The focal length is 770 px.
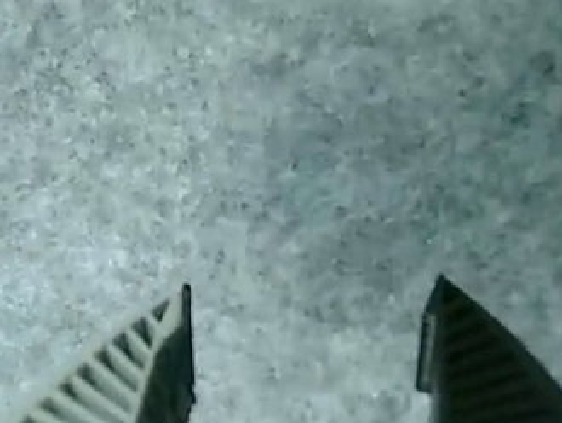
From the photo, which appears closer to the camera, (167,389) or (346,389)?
(167,389)

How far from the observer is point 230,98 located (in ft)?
0.454

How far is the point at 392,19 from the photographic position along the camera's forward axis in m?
0.130

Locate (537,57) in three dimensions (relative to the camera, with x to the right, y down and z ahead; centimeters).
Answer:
(4.2, -2.5, 12.6)

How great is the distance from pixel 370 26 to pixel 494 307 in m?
0.053

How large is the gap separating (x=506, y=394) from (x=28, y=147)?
3.92 inches

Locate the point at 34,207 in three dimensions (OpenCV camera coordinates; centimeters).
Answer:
(-4.9, -0.1, 15.1)

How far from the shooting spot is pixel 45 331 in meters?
0.156

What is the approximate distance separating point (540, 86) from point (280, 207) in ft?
0.161

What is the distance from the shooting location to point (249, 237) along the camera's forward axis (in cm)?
14.2

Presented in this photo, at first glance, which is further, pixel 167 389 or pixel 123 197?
pixel 123 197

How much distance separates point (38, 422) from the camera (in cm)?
9.4

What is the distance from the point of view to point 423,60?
0.130 meters

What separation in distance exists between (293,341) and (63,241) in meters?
0.049

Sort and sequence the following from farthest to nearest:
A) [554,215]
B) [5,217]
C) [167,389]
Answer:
[5,217] → [554,215] → [167,389]

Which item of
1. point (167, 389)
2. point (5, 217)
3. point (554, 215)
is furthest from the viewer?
point (5, 217)

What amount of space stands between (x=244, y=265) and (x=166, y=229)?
0.017 meters

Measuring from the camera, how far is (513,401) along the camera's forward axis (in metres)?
0.098

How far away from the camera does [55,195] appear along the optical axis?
0.150 m

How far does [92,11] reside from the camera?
0.141 m

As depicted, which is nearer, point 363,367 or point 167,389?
point 167,389

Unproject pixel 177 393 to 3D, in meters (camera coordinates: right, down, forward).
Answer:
(-0.015, 0.027, 0.115)
